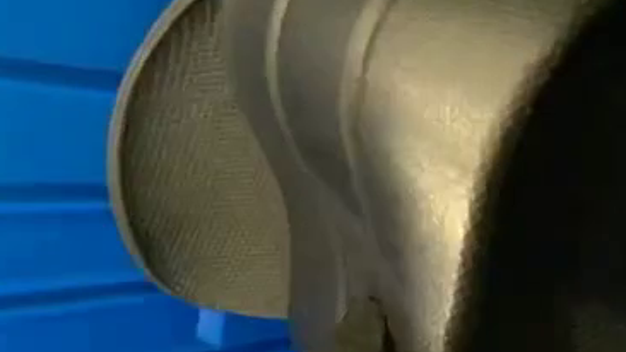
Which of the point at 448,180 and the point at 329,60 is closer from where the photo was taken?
the point at 448,180

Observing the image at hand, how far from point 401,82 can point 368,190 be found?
1.8cm

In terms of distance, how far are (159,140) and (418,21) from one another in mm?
82

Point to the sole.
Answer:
(209,204)

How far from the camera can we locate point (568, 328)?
0.10m

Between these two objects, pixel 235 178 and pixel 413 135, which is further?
pixel 235 178

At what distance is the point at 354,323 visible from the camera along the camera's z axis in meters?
0.09

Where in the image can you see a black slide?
(507,171)

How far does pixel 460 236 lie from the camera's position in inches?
2.64

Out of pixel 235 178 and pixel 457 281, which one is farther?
pixel 235 178

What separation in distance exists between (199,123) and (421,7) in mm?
76

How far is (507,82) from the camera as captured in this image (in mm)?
65

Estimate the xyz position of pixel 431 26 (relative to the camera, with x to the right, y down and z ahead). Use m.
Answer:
(0.016, -0.020, 0.078)

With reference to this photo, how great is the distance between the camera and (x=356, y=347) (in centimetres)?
7.9

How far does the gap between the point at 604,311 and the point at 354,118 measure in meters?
0.06

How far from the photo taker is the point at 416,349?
0.259 ft

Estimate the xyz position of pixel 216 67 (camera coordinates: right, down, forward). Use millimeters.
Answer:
(-23, -26, 139)

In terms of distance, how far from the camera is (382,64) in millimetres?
84

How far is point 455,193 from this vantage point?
0.223 feet
